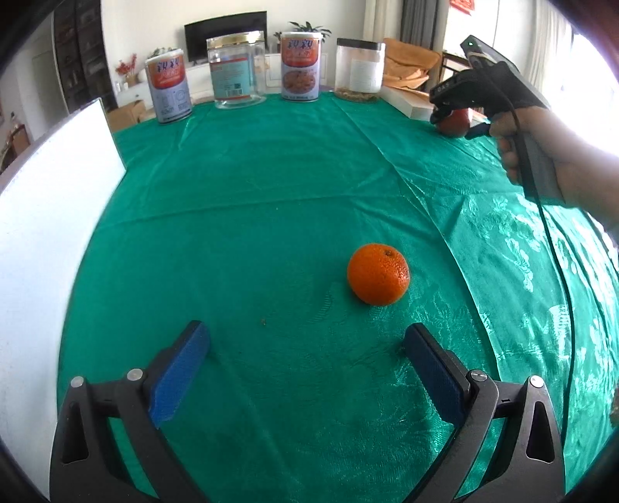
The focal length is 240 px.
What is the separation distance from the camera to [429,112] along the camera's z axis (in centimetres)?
30.1

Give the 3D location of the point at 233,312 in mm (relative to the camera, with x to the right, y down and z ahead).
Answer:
(-39, 30, 121)

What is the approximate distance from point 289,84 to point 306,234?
0.968 feet

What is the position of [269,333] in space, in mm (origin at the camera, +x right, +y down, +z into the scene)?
(-19, 39, 115)

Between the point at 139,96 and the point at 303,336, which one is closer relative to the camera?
the point at 303,336

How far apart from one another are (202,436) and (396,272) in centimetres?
12.4

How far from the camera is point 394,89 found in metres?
0.337

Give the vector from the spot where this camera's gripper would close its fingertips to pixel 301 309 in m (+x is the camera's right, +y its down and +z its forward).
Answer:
(-0.002, -0.007, -0.007)

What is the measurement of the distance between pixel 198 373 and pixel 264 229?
9.8cm

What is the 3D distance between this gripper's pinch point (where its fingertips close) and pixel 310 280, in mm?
21

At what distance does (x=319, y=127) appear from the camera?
258 millimetres

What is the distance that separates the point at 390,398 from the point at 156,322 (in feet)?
0.431

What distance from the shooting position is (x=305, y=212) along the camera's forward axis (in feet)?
0.548

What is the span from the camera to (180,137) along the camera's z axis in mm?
251

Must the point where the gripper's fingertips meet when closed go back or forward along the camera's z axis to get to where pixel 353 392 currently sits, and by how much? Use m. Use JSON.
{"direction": "back", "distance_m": 0.033}

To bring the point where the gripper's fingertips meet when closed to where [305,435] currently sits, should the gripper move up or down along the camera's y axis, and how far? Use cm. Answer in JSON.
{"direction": "down", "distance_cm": 4.5}

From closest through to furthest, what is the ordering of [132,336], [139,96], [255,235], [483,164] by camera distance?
[132,336] → [255,235] → [483,164] → [139,96]

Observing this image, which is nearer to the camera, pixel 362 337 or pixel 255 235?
pixel 362 337

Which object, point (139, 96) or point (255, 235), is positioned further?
point (139, 96)

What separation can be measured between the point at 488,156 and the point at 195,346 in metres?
0.416

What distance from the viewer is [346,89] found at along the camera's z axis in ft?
1.105

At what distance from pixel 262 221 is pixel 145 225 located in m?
0.098

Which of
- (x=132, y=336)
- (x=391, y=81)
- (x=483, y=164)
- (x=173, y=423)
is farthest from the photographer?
(x=391, y=81)

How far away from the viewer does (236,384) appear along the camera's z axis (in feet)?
0.324

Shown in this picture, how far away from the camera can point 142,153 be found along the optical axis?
0.774ft

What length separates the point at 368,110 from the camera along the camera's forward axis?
315mm

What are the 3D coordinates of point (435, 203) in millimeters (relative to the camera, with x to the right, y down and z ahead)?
(110, -45, 180)
